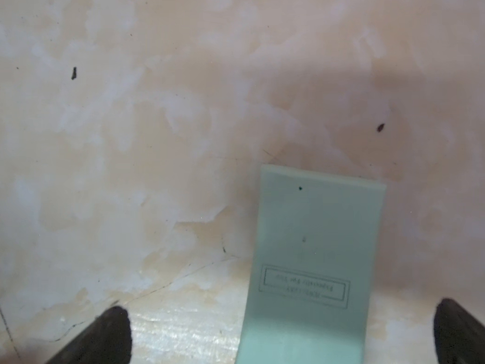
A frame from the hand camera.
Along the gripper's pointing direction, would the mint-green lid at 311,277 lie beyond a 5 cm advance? nope
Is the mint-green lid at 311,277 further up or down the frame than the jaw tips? up
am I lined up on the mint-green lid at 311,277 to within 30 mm yep
